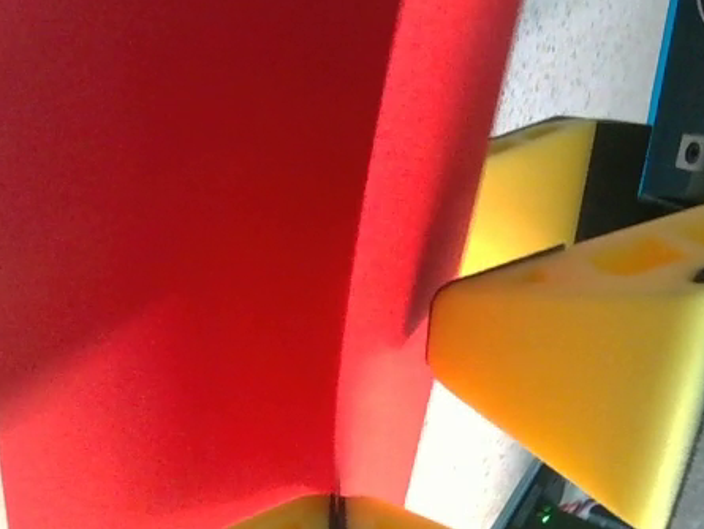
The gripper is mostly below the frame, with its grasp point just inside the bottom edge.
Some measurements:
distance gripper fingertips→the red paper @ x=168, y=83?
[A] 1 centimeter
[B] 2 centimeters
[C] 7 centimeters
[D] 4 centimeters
[C] 7 centimeters
